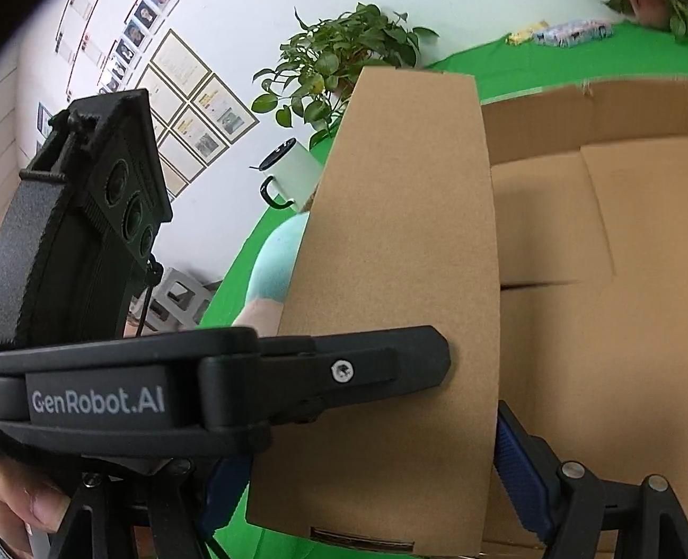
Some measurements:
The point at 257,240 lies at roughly 69 centimetres from the camera.
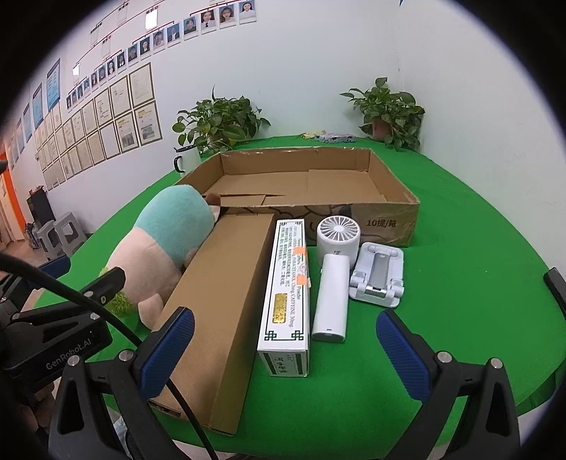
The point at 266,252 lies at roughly 27 centimetres from the camera.
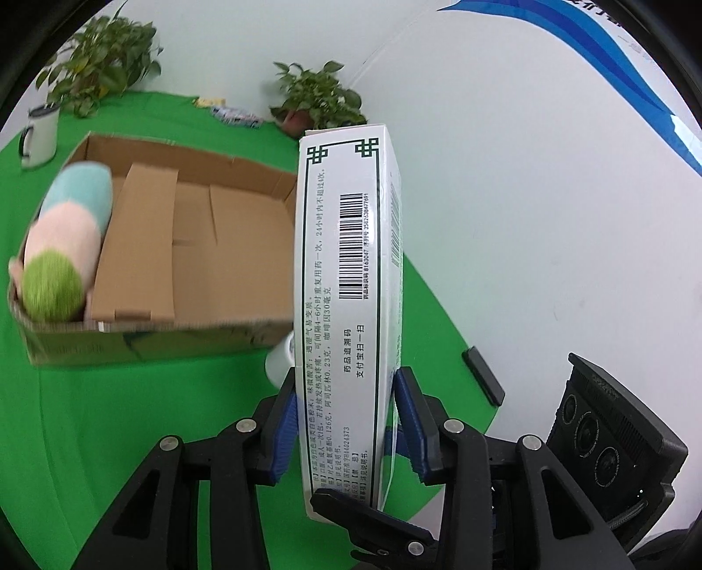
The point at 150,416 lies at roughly 19 centimetres from the camera.
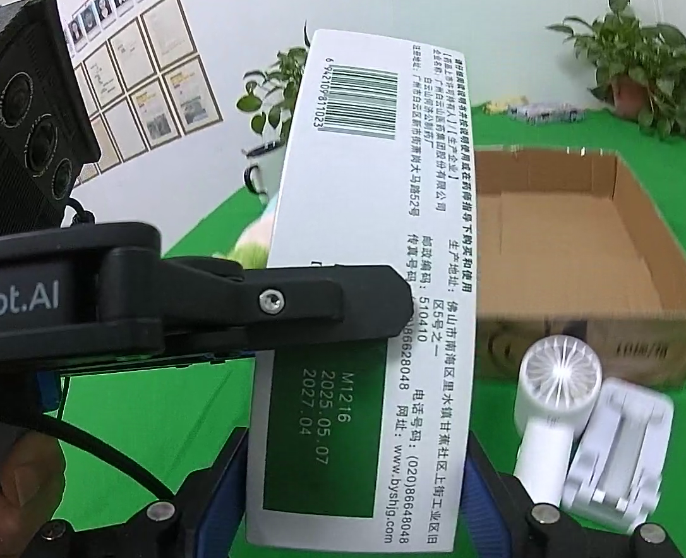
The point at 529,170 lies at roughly 55 centimetres from the camera.
